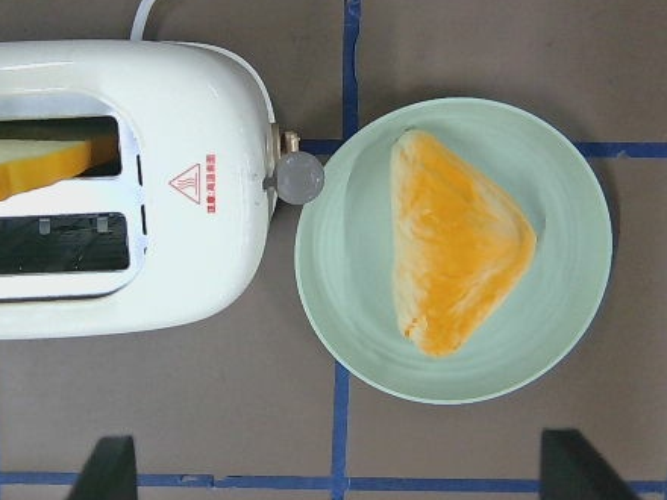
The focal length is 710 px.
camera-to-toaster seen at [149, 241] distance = 29.9 centimetres
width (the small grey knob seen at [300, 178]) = 2.2 centimetres
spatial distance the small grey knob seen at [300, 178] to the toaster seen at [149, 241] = 7.2 centimetres
